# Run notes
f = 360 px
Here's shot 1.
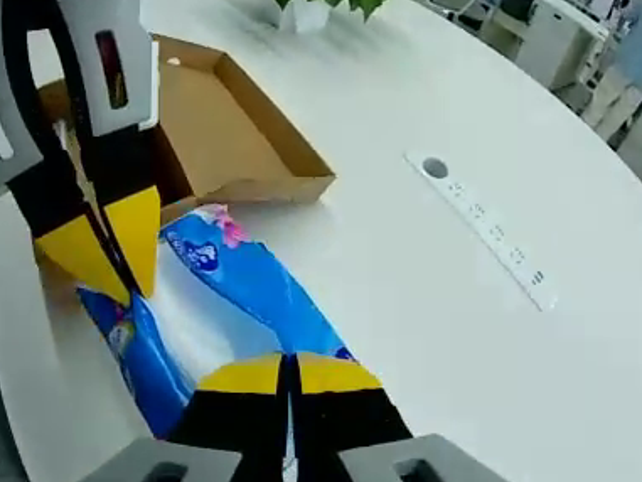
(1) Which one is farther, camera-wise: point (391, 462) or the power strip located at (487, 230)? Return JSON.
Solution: {"result": "power strip located at (487, 230)"}
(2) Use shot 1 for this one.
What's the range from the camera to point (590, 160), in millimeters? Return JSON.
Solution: {"result_mm": 592}
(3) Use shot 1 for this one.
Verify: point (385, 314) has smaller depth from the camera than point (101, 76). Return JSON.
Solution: {"result": false}
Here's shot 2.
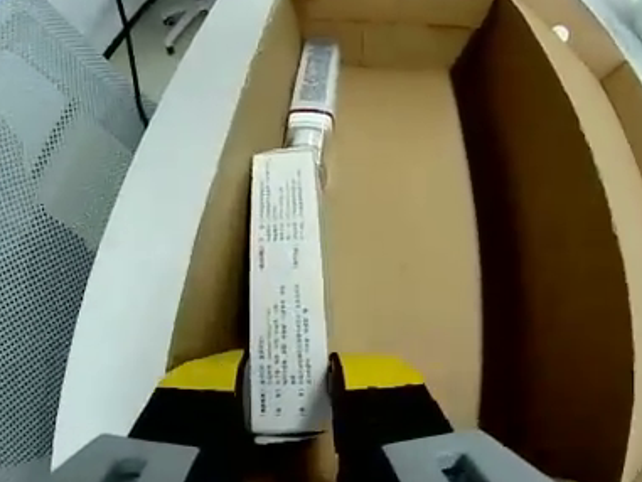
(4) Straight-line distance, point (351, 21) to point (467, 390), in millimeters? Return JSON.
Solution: {"result_mm": 248}
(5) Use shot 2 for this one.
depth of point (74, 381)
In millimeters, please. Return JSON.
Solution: {"result_mm": 172}
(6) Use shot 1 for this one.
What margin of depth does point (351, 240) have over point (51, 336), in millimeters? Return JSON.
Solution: {"result_mm": 124}
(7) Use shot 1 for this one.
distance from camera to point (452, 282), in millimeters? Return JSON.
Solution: {"result_mm": 382}
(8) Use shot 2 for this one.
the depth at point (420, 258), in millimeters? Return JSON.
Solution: {"result_mm": 195}
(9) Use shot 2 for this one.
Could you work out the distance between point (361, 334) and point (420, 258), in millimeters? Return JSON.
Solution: {"result_mm": 54}
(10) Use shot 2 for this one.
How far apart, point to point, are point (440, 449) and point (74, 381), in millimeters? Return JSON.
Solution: {"result_mm": 213}
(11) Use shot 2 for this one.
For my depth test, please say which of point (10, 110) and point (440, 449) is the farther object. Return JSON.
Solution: {"result": "point (10, 110)"}
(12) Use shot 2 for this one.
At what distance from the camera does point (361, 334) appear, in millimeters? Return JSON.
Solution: {"result_mm": 180}
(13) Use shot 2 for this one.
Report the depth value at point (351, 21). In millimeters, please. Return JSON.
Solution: {"result_mm": 220}
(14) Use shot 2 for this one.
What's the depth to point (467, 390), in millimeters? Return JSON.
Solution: {"result_mm": 164}
